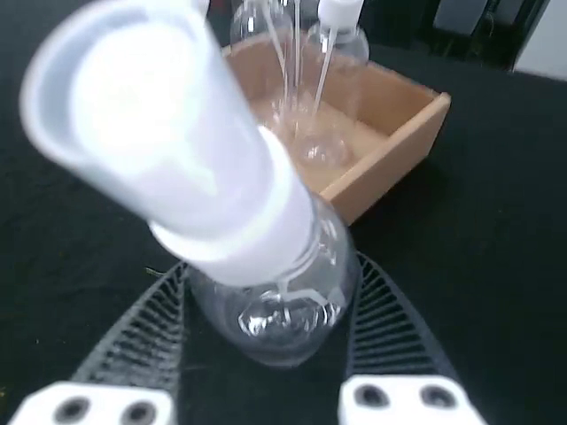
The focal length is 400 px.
depth to the spot at (114,413):
7.2 cm
spatial distance the spot at (25,233) to the spot at (97,313):
8.5 cm
camera depth of the spot at (97,313):
22.5 cm
the spot at (513,218) distance from viewpoint:
25.2 cm
the spot at (135,395) observed depth:
7.5 cm
camera range to the spot at (16,359):
21.2 cm
estimated depth of the spot at (120,297):
23.1 cm
estimated depth of the spot at (25,233):
26.2 cm
